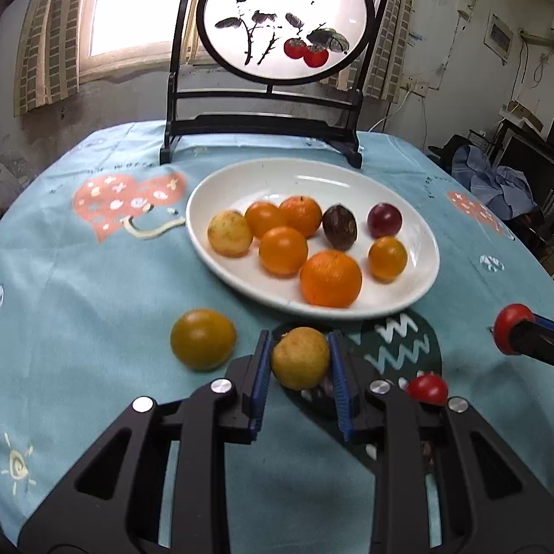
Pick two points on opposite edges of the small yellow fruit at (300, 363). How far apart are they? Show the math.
Actual span ≈ 2.8 cm
Edge pixels: (298, 327), (303, 389)
Span in the image = √((303 − 298)² + (389 − 327)²) = 62 px
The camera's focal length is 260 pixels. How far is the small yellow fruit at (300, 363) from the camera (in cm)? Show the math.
Depth = focal length × actual span ÷ span in the image = 260 × 2.8 ÷ 62 = 11.7 cm
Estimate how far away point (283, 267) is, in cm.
20.4
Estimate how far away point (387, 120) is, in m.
1.06
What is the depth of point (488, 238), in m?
0.35
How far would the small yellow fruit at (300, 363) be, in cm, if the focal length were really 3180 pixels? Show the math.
Depth = focal length × actual span ÷ span in the image = 3180 × 2.8 ÷ 62 = 143.6 cm
